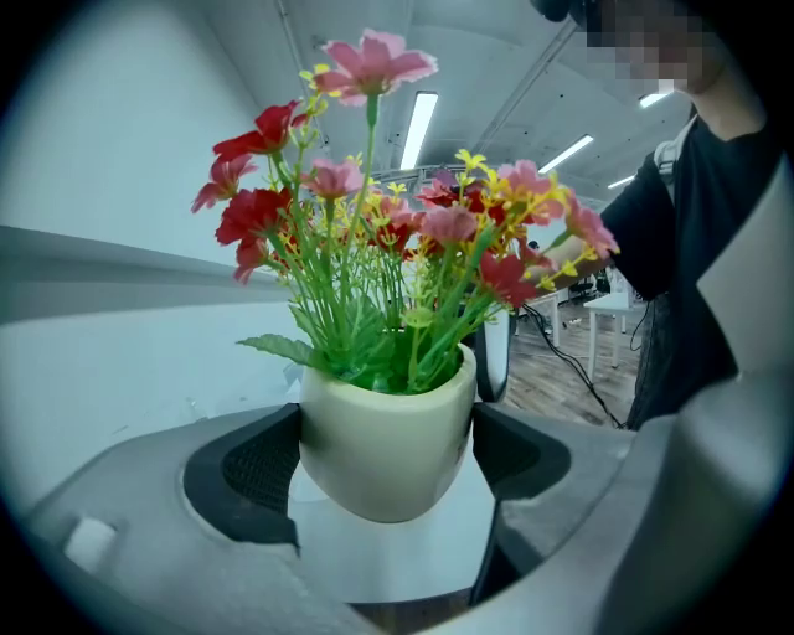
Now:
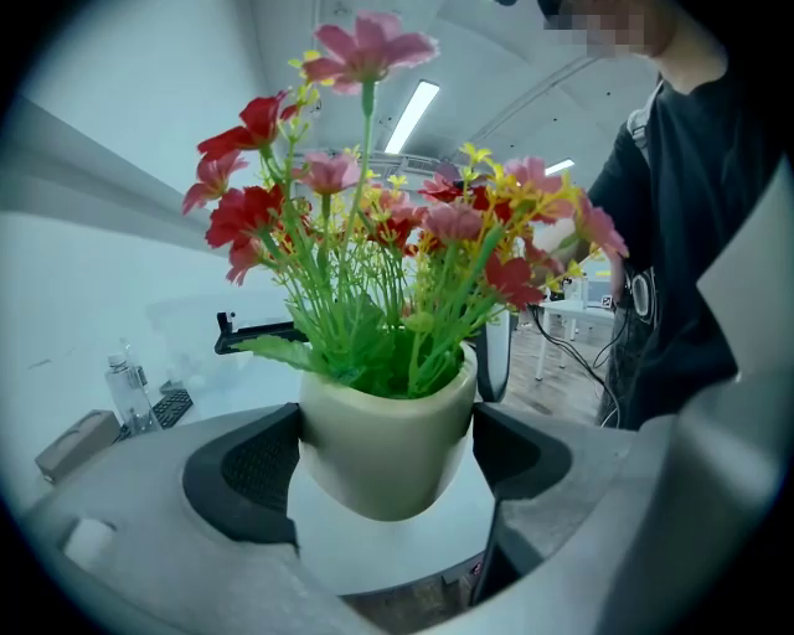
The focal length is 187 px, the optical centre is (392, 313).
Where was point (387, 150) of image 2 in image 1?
[403, 167]
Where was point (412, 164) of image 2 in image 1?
[429, 174]
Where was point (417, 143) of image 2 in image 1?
[430, 152]
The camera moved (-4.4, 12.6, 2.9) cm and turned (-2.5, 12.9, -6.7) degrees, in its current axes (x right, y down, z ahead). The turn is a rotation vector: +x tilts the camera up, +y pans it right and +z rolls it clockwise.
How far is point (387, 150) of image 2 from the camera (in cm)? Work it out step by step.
Same point in image 1: (403, 167)
Lens distortion: too large to triangulate
Estimated depth ≈ 206.5 cm
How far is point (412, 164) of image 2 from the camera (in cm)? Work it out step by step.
Same point in image 1: (429, 174)
Lens distortion: too large to triangulate
Estimated depth ≈ 264.5 cm
